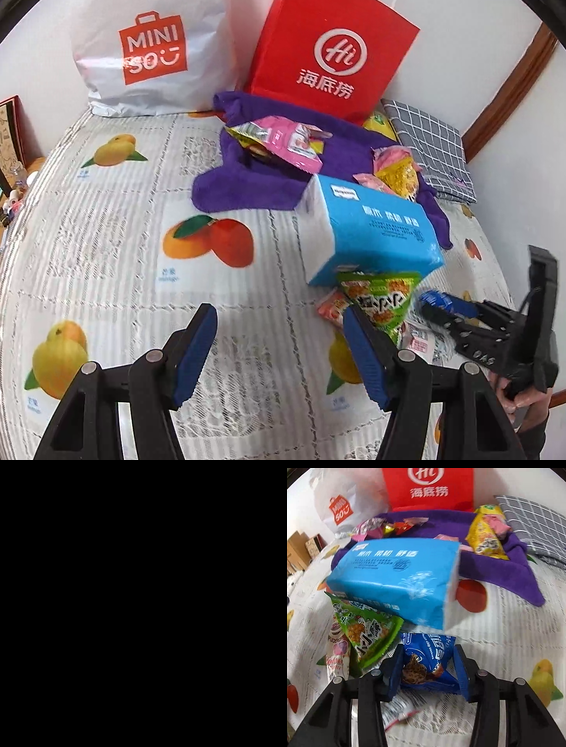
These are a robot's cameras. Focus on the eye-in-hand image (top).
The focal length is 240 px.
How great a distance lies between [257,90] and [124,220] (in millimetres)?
280

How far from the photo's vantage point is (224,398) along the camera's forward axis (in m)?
0.132

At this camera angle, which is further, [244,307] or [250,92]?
[250,92]

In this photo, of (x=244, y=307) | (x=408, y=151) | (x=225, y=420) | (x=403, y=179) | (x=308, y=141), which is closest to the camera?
(x=225, y=420)

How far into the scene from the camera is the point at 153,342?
0.140 meters

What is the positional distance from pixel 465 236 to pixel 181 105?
578mm

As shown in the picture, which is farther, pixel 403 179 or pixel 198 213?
pixel 403 179

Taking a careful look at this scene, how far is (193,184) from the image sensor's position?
21.0 cm

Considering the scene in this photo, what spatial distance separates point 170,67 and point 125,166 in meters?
0.144

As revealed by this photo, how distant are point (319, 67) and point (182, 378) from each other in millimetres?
402

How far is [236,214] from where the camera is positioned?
23.3 cm

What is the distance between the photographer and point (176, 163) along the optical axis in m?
0.247

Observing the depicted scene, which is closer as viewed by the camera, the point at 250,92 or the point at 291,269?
the point at 291,269

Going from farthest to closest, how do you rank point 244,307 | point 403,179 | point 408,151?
point 408,151
point 403,179
point 244,307

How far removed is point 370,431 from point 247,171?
261 mm

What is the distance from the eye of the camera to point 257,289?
19.4cm

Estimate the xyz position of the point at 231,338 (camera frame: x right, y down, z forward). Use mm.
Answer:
(-38, 80, 162)

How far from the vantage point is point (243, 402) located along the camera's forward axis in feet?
0.441

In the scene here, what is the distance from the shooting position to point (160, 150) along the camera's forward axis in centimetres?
25.3

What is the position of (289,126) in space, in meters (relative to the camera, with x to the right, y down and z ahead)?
(0.007, -0.107, 0.233)

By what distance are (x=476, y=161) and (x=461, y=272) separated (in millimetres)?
519

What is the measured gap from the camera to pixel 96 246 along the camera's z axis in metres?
0.162

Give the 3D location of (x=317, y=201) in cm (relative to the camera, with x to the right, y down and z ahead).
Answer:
(3.0, -2.6, 21.1)
